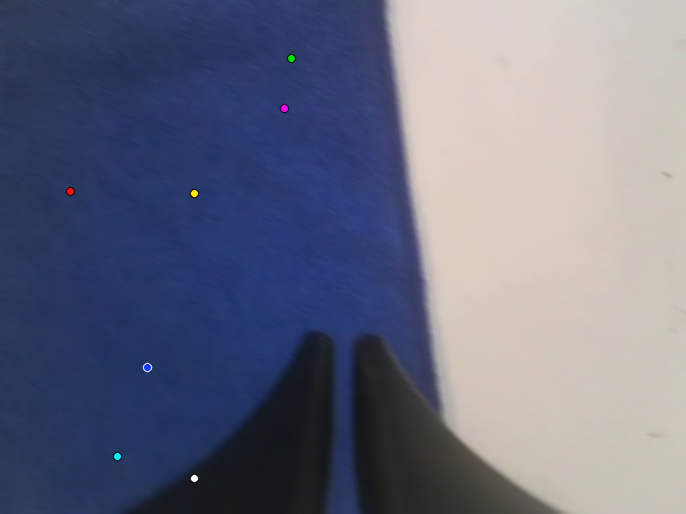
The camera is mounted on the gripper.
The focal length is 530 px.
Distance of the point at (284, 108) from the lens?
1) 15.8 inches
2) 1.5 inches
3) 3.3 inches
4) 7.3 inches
4
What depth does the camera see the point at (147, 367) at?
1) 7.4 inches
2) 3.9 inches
1
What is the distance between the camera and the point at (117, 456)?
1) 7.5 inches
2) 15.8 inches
1
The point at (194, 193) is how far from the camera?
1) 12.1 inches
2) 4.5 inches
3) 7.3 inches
3
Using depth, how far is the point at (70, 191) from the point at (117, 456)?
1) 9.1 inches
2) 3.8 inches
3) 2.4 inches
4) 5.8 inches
2
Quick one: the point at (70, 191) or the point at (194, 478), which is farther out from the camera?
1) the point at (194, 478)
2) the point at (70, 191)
2
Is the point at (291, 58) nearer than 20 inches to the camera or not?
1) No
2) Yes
2
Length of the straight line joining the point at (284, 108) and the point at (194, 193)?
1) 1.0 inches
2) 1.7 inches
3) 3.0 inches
2
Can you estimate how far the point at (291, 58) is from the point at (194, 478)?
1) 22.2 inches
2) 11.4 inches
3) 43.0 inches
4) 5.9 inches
4
